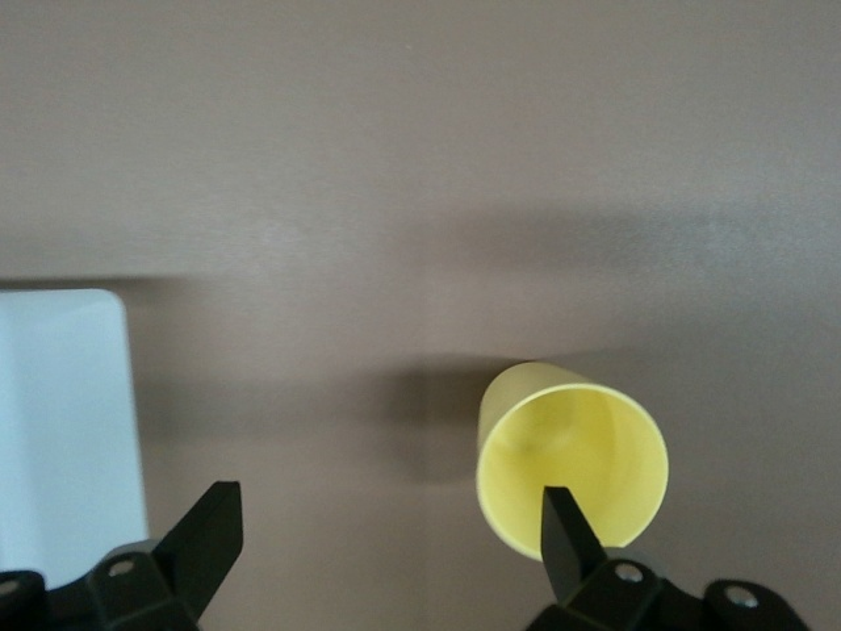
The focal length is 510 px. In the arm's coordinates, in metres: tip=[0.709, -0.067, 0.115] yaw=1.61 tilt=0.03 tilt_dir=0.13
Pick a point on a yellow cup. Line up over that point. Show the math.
Yellow cup: pixel (556, 427)
Where the gripper would land: (405, 409)
Offset right in the image ≈ 0.084 m
Offset up in the image ≈ -0.012 m
Image right, in the arm's axes = (cos(yaw), sin(yaw)) = (cos(1.61), sin(1.61)) = (-0.039, 0.999)
Image up, in the arm's axes = (-sin(yaw), cos(yaw)) = (-0.999, -0.039)
Move = offset right * image right + offset up * image up = 0.084 * (-0.039, 0.999) + (-0.012) * (-0.999, -0.039) = (0.009, 0.084) m
New position = tip + move = (0.709, -0.067) + (0.009, 0.084) = (0.718, 0.017) m
Distance to move = sqrt(0.009^2 + 0.084^2) = 0.084 m
Lined up before moving (within 0.02 m)? 0.084 >= 0.02, so no
